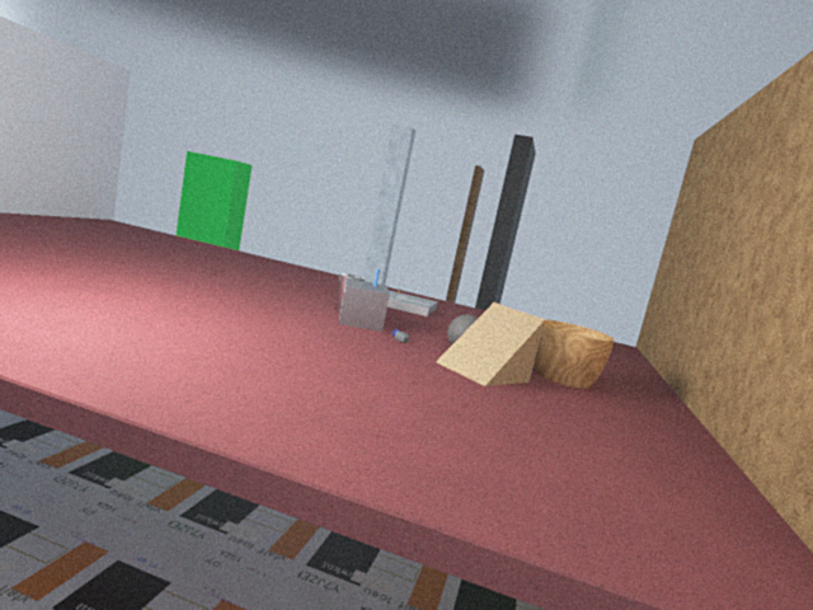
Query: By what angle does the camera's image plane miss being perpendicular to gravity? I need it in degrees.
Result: about 81 deg
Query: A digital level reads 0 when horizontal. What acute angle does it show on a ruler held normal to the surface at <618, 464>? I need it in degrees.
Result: about 90 deg
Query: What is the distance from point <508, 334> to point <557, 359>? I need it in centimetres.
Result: about 9 centimetres
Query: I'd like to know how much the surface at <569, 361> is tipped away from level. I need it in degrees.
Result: about 80 deg
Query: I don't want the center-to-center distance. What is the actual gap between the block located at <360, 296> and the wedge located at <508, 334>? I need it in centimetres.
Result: about 15 centimetres
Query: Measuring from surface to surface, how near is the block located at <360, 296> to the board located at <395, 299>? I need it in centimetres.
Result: about 16 centimetres
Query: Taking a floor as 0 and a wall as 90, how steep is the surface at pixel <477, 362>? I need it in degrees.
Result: about 44 deg
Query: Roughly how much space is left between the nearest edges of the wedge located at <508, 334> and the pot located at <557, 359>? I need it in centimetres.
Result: about 4 centimetres
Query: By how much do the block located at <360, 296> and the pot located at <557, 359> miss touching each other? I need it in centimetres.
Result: about 24 centimetres
